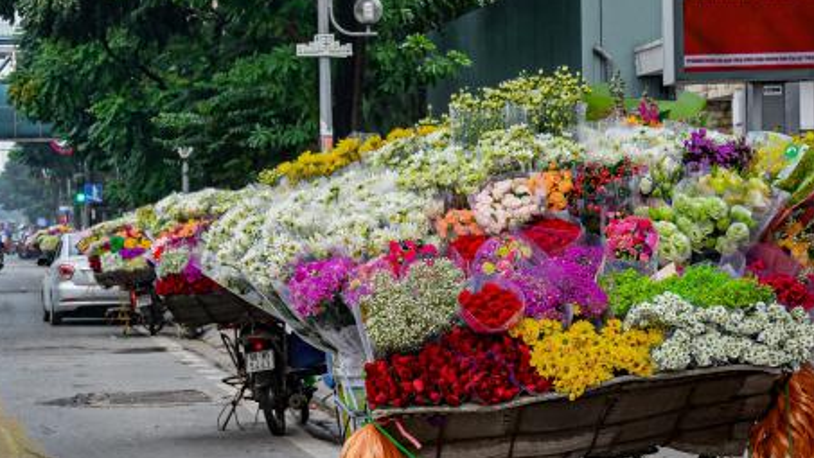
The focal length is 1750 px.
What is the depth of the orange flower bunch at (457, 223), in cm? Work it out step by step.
Edges: (436, 230), (483, 230)
Physical span: about 15.7 cm
Span in the image = 483 - 436 = 47 px
Depth = focal length * physical span / span in the image = 1750 * 15.7 / 47 = 584.6 cm
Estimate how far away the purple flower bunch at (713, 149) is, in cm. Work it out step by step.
Edges: (682, 146), (752, 153)
Physical span: about 23.7 cm
Span in the image = sqrt((752 - 682)^2 + (153 - 146)^2) = 70 px
Depth = focal length * physical span / span in the image = 1750 * 23.7 / 70 = 592.5 cm
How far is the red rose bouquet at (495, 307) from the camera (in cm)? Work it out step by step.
Edges: (458, 306), (524, 306)
Physical span: about 19.9 cm
Span in the image = 524 - 458 = 66 px
Depth = focal length * physical span / span in the image = 1750 * 19.9 / 66 = 527.7 cm
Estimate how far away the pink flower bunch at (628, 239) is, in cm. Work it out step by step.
Edges: (605, 238), (658, 238)
Physical span: about 17.0 cm
Span in the image = 658 - 605 = 53 px
Depth = focal length * physical span / span in the image = 1750 * 17.0 / 53 = 561.3 cm
